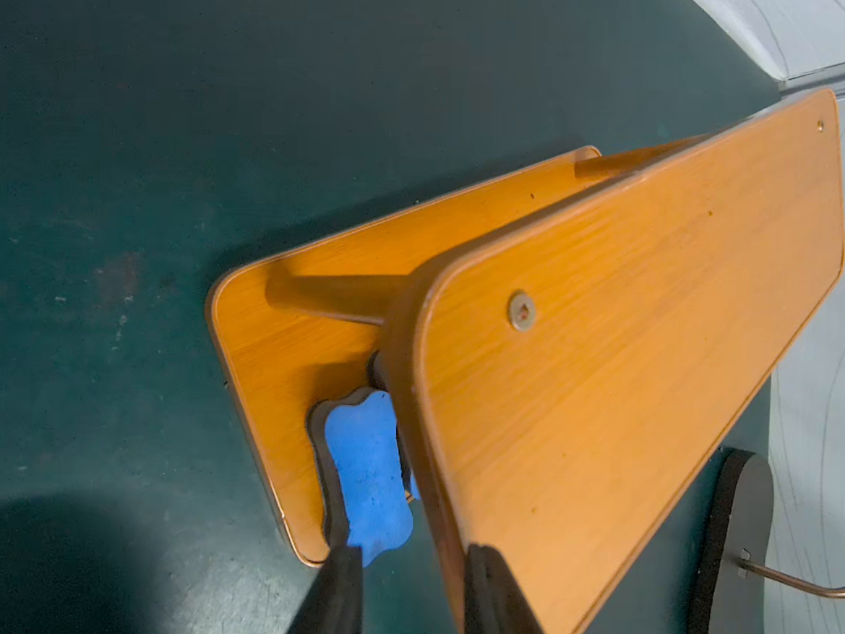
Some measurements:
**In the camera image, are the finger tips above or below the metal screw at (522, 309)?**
below

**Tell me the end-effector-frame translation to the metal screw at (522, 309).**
2.2 centimeters right / 4.0 centimeters up / 2.8 centimeters forward

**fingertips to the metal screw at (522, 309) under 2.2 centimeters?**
no

